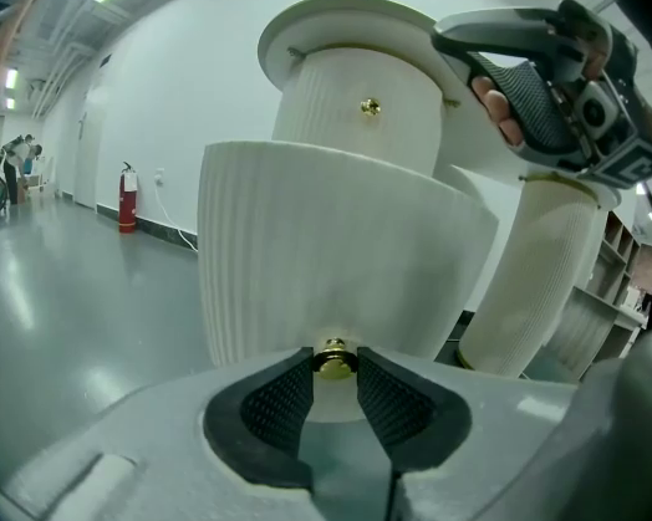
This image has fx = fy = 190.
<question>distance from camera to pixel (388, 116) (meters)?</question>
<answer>approximately 0.23 meters</answer>
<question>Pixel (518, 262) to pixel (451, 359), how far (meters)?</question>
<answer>approximately 0.47 meters</answer>
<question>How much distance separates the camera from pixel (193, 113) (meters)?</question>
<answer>approximately 0.81 meters</answer>
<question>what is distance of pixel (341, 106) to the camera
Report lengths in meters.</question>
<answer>approximately 0.23 meters</answer>
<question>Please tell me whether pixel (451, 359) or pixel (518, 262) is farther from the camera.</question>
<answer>pixel (451, 359)</answer>
